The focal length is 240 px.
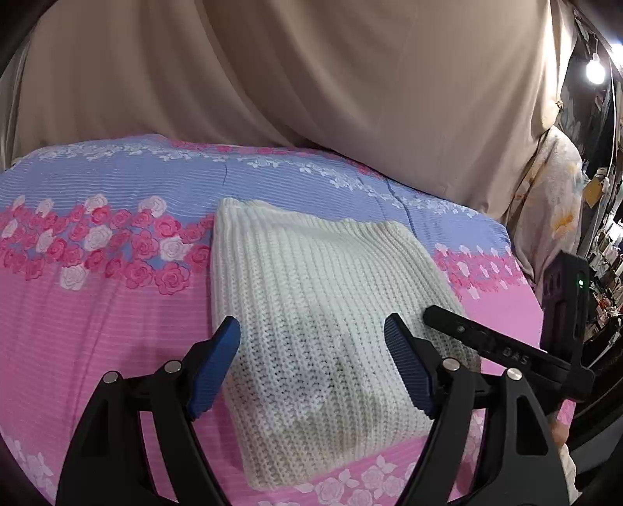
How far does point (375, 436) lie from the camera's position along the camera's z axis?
113 mm

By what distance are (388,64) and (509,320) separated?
1.808ft

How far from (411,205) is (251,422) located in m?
0.50

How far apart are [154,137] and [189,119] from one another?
82 mm

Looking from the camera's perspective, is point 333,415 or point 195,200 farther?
point 195,200

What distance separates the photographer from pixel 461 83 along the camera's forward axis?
0.35 metres

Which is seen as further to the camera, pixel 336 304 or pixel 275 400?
pixel 336 304

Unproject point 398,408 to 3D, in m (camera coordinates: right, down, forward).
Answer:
(0.057, 0.099, 0.123)

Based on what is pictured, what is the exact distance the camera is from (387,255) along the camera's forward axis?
230mm

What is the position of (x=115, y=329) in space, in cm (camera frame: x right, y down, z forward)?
(-15.9, 6.2, 14.0)

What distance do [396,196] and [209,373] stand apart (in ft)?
1.71

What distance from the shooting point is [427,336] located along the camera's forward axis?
0.17m

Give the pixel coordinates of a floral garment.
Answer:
(553,202)

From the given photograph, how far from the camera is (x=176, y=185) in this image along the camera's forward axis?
27.2 centimetres

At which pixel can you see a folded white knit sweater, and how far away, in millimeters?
(312, 304), 162 millimeters

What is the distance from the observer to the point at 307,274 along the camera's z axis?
0.18 m

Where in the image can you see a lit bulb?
[594,70]

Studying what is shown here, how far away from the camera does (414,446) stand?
14.9 centimetres

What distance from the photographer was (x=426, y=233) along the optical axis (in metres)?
0.44

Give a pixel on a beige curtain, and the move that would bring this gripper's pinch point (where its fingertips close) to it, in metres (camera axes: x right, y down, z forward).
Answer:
(312,78), offset (0.003, -0.338, 0.205)

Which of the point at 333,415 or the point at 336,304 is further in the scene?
the point at 336,304
